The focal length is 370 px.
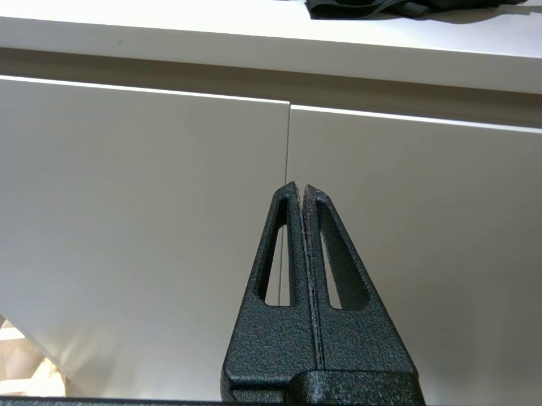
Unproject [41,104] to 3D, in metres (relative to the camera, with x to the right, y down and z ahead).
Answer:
(-0.183, -0.078, 0.291)

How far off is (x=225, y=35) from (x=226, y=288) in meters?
0.30

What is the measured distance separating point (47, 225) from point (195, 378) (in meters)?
0.42

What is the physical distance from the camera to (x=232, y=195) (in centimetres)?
33.3

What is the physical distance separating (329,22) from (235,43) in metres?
0.07

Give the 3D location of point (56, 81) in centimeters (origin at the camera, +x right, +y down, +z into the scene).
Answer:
(-16.3, -9.2, 27.7)

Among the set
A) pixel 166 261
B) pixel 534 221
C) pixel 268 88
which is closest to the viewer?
pixel 268 88

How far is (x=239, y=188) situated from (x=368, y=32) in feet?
0.53

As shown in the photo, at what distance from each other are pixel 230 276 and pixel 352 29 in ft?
0.94

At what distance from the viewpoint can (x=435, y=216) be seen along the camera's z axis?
0.32m

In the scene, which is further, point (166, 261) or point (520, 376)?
point (520, 376)

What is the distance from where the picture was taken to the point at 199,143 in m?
0.30

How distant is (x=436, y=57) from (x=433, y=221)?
14.6 centimetres

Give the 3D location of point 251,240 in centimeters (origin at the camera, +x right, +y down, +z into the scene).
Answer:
(-2.0, 3.8, 37.1)

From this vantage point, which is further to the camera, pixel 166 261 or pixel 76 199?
pixel 166 261

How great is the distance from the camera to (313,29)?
0.25 m

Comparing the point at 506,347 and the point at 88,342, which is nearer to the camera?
the point at 506,347

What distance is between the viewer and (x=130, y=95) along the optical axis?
0.28 metres

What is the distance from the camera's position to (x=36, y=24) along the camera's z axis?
248mm

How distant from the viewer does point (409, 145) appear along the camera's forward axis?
275mm

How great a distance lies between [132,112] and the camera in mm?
286

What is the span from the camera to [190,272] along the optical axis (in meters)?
0.43

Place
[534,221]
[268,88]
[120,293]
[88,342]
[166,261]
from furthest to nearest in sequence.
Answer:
[88,342] → [120,293] → [166,261] → [534,221] → [268,88]
